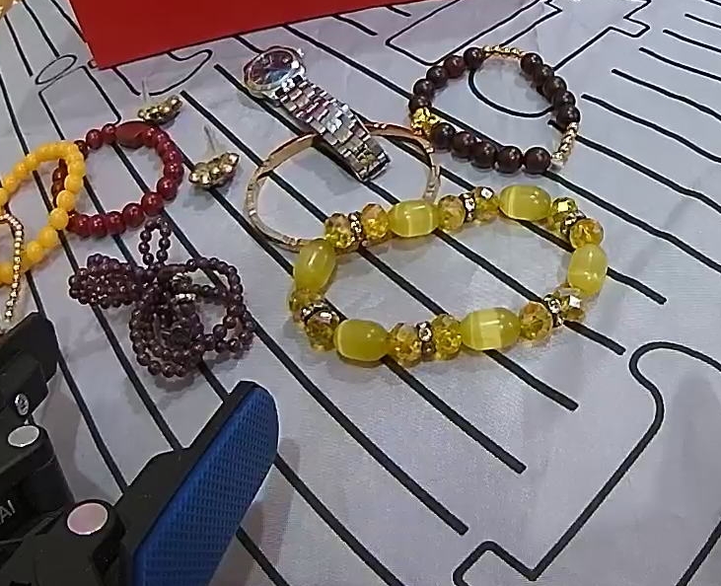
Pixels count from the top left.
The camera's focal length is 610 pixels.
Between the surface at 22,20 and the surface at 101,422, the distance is 13.7 inches.
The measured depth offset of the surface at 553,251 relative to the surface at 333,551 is 1.3 inches.
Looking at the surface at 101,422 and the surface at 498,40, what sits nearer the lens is the surface at 101,422.
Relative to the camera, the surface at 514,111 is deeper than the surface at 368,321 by 1.7 inches.
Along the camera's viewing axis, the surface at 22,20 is 14.2 inches out.
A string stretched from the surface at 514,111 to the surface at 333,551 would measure 5.8 inches.
